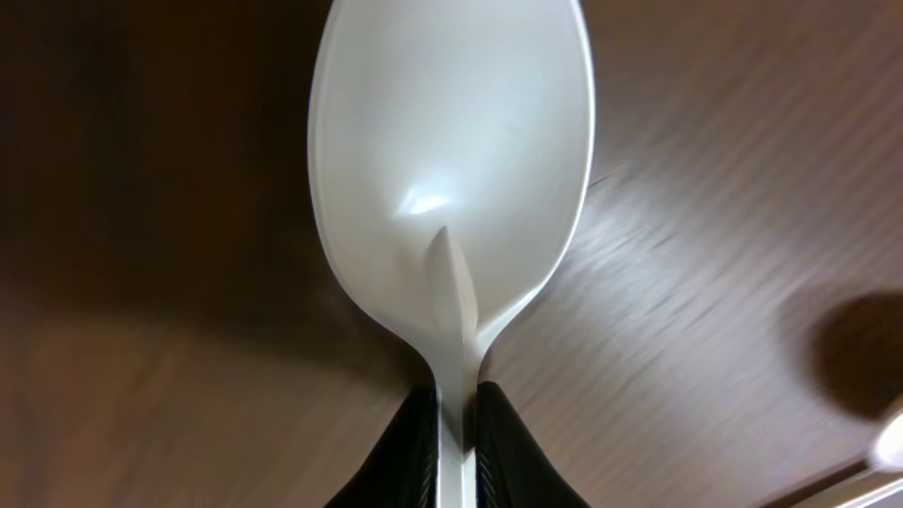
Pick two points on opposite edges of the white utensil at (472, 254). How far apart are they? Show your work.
Physical size ≈ 4.0 cm
Opposite edges: (328, 254), (562, 254)
Size in the image = 562 - 328 = 234 px
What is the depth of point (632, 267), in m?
0.090
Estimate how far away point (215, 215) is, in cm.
7.6
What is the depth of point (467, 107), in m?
0.066
